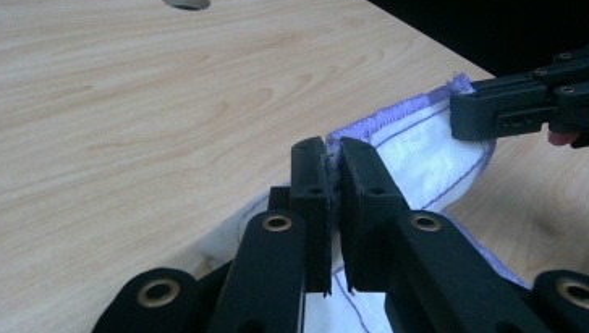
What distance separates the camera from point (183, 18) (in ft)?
1.121

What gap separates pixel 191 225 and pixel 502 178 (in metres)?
0.240

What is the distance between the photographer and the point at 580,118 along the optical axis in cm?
14.8

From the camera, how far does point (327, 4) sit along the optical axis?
44.7 centimetres

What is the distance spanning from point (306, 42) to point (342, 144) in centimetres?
29.0

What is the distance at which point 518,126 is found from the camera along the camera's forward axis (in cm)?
16.1

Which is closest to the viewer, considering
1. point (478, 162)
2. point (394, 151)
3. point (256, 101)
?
point (394, 151)

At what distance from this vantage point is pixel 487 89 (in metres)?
0.167

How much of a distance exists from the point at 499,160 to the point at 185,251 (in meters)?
0.260

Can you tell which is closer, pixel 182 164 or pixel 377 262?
pixel 377 262

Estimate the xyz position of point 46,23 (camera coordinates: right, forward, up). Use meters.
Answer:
(-0.205, 0.287, 0.118)

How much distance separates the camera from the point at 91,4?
1.059 ft

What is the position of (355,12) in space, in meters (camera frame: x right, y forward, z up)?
(0.079, 0.450, 0.201)

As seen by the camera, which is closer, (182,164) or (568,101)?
(568,101)

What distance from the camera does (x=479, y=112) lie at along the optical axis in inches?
6.28

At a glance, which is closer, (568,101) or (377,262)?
(377,262)

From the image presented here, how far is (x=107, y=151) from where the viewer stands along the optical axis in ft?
0.695

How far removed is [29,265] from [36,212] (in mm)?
30

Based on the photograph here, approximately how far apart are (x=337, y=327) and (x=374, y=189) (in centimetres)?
10.8

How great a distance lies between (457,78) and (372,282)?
0.418ft

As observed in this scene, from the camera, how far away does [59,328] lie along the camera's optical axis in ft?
0.478

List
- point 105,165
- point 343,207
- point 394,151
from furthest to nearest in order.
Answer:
point 105,165, point 394,151, point 343,207

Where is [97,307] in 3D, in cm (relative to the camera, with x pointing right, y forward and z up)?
(-8.5, 15.4, -6.1)
